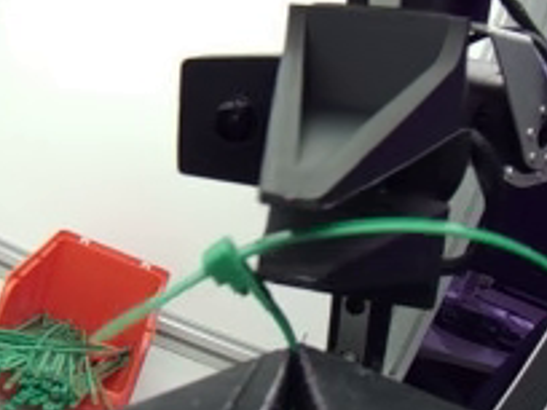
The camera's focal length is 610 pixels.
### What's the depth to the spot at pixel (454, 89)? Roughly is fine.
14cm.

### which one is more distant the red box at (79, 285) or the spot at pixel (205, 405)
The red box at (79, 285).

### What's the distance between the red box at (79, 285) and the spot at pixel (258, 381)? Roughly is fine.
65cm.

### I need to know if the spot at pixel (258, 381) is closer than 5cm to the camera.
No.

